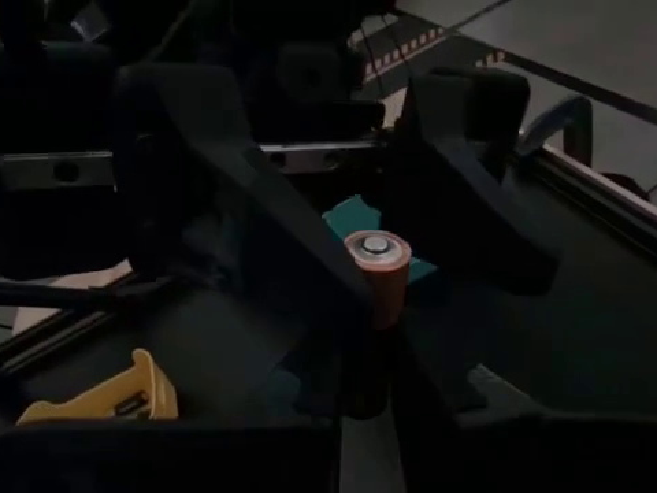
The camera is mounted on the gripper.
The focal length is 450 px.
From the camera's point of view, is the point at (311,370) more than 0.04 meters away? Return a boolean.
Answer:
true
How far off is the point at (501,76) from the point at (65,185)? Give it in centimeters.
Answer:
15.5
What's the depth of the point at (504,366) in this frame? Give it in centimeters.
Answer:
36.5
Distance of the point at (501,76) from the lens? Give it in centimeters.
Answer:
17.0
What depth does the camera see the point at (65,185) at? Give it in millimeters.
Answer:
122
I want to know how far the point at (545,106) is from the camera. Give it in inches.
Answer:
73.5
